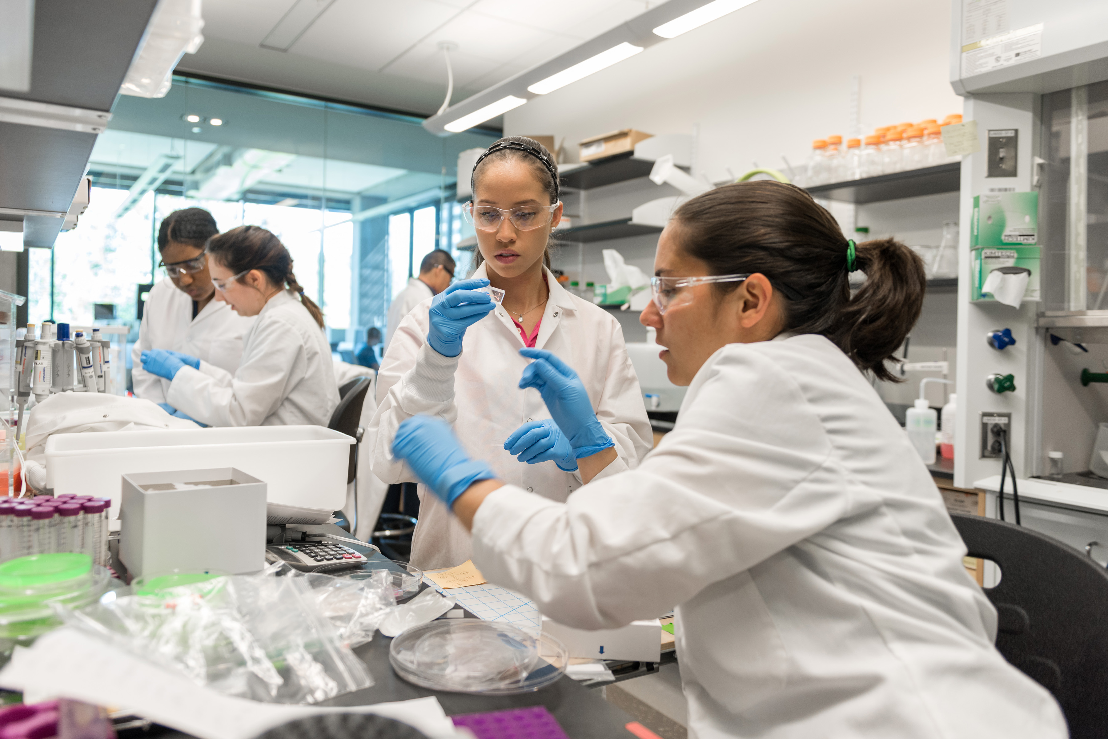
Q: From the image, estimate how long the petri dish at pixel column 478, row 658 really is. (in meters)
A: 0.162 meters or so.
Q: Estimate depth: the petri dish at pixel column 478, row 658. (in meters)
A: I'd estimate 0.853 meters.
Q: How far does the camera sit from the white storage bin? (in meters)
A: 1.161 meters or so.
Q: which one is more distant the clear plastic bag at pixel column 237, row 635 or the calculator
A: The calculator sits farther back.
